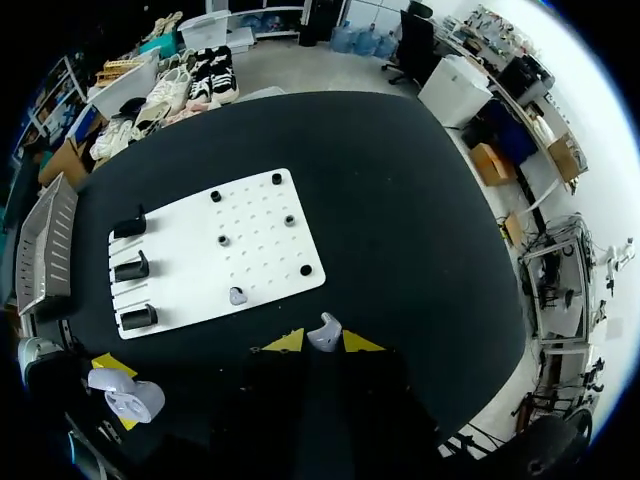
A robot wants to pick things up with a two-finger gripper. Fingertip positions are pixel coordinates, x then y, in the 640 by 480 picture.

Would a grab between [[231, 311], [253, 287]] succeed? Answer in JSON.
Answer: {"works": true}

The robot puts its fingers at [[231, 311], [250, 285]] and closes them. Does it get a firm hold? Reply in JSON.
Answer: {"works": true}

